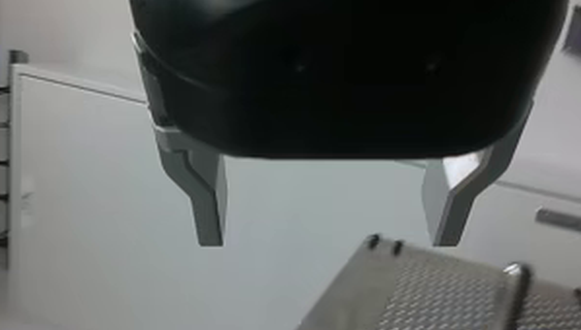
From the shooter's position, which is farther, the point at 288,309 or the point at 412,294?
the point at 288,309

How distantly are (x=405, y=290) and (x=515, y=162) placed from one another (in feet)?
2.700

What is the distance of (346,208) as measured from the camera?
4.119 ft

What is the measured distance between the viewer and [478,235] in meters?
1.189

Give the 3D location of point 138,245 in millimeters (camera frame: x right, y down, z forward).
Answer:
(-374, 199, 1445)

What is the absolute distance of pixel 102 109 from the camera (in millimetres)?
1402

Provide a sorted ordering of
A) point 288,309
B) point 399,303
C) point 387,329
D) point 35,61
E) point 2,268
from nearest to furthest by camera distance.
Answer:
point 387,329 → point 399,303 → point 288,309 → point 35,61 → point 2,268

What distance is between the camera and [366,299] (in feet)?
1.854

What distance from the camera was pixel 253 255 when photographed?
134.6 centimetres

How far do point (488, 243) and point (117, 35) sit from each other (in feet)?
3.619

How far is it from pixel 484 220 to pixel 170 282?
2.469 ft

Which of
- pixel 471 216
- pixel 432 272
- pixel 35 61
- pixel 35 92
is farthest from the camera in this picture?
pixel 35 61

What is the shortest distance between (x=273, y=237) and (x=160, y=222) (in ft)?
0.951

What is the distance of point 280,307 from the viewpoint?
1349 mm

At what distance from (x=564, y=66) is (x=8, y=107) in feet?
4.887

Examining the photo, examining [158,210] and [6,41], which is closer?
[158,210]

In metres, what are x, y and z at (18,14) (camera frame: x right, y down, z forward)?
(-0.768, -0.423, 1.696)

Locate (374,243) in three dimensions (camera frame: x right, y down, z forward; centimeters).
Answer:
(10.5, 9.9, 73.5)

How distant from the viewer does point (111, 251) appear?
147.6 centimetres

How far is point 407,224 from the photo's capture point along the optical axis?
1.223m

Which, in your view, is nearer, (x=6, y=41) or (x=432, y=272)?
(x=432, y=272)

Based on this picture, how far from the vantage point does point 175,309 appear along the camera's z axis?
1447mm

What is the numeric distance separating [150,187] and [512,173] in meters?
0.806
